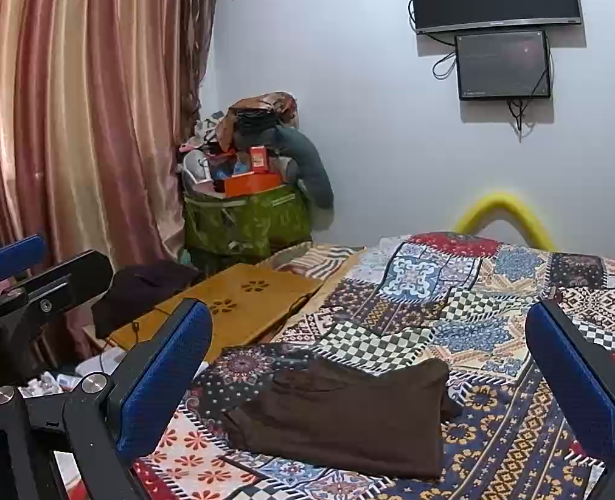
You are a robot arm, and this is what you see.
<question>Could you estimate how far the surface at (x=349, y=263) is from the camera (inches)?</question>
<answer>39.6 inches</answer>
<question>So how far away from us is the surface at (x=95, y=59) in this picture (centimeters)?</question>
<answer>145.5 centimeters</answer>
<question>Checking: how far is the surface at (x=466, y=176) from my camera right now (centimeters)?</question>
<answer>153.0 centimeters</answer>
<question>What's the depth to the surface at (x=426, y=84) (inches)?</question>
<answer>58.7 inches</answer>
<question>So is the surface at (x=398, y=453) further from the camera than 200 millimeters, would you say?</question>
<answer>yes</answer>
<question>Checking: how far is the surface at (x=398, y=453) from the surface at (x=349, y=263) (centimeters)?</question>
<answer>68.7 centimeters</answer>
